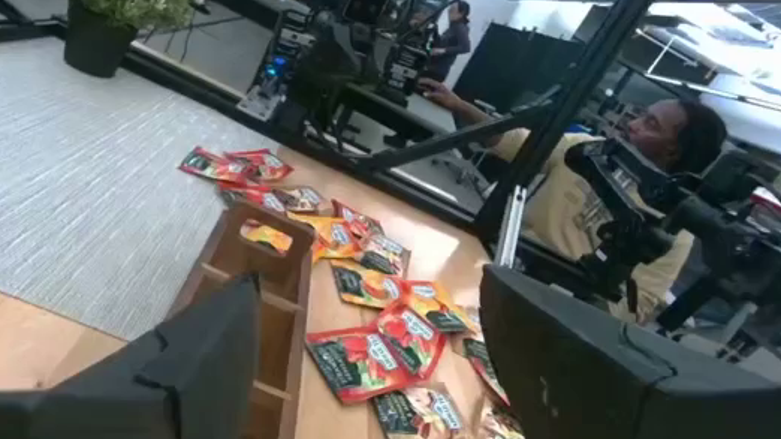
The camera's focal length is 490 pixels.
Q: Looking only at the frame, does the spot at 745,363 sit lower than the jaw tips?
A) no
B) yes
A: B) yes
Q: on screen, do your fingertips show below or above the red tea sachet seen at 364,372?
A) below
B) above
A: B) above
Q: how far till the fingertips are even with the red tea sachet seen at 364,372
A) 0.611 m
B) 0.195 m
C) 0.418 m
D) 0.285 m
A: B) 0.195 m
